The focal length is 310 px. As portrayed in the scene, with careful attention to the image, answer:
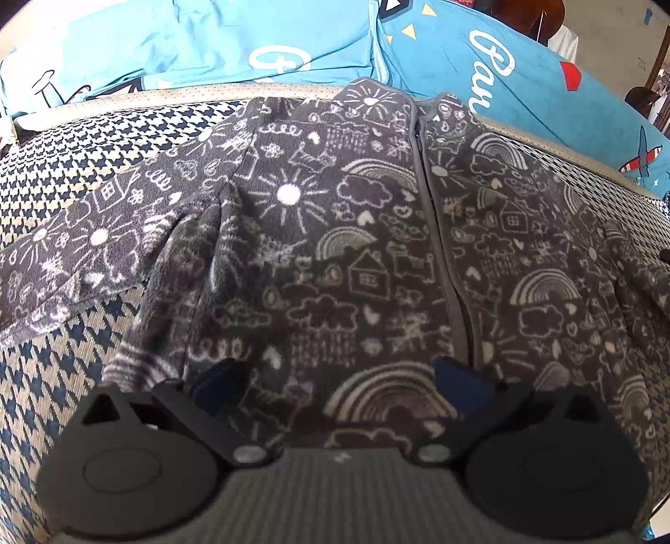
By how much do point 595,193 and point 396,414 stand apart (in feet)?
1.481

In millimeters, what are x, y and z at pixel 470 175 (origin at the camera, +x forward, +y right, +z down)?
(267, 123, -107)

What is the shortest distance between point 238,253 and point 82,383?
4.87 inches

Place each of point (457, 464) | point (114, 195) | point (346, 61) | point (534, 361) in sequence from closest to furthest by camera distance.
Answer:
1. point (457, 464)
2. point (534, 361)
3. point (114, 195)
4. point (346, 61)

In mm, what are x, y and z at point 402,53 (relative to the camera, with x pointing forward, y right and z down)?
(310, 78, -299)

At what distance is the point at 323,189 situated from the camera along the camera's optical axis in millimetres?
214

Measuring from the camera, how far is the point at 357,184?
0.732 ft

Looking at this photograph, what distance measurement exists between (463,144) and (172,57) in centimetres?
37.3

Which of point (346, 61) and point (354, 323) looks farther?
point (346, 61)

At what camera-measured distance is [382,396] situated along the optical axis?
0.142m

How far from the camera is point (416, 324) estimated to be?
0.568 ft

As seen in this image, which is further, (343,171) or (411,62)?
(411,62)

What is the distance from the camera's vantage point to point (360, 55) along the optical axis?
1.015 feet

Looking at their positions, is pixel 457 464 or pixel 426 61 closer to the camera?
pixel 457 464

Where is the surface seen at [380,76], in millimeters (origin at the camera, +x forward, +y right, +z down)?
(327, 49, -267)

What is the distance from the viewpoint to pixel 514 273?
0.209m

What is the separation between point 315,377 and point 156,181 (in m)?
0.189

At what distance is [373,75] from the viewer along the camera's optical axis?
0.332 metres

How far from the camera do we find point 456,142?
0.274 meters

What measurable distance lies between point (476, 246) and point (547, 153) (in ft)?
1.064

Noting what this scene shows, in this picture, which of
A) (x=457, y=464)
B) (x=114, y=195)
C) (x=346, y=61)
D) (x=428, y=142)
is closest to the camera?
(x=457, y=464)

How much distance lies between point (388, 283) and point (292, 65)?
309mm

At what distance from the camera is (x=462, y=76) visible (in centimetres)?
33.2
